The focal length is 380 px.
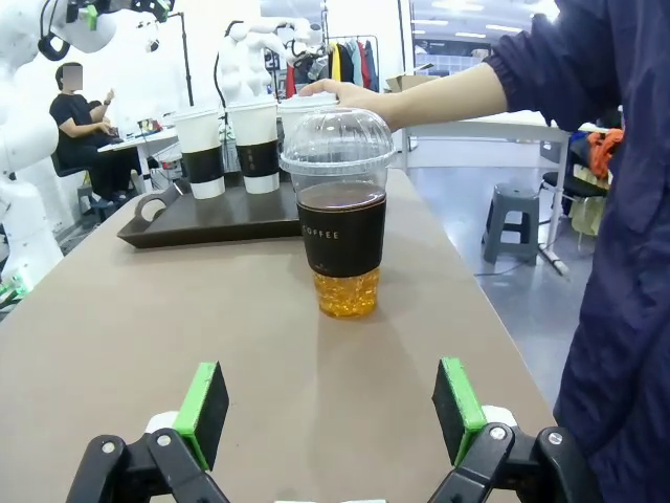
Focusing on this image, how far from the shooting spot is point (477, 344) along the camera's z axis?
297 millimetres

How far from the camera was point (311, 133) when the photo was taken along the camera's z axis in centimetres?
26.0

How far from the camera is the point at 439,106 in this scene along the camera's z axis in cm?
44.7

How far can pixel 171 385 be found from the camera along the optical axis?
27.4 centimetres

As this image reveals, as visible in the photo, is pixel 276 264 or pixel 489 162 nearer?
pixel 276 264

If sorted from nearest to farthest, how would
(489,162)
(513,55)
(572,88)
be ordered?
(572,88)
(513,55)
(489,162)

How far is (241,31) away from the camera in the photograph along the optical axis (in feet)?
6.510

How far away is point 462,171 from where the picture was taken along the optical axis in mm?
3796

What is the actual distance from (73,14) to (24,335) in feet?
1.258

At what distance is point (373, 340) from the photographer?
31.3cm

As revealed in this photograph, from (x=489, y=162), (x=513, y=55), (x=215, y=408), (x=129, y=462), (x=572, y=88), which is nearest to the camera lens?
(x=129, y=462)

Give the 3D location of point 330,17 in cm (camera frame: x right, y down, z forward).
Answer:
(-6.9, -292.5, 390.7)

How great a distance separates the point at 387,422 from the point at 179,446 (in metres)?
0.177

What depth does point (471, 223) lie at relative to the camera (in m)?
2.607

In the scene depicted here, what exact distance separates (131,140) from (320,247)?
226.0cm

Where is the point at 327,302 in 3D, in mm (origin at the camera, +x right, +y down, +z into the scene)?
(-8, 37, 337)

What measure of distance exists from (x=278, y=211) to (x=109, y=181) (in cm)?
268.6

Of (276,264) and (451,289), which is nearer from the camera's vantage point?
(451,289)

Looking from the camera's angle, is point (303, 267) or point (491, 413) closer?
point (491, 413)

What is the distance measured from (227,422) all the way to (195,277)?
8.93 inches

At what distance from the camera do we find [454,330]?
1.029 ft

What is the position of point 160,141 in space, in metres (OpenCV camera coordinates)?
(-1.132, -0.768, 2.188)

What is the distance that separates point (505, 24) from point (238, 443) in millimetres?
6239
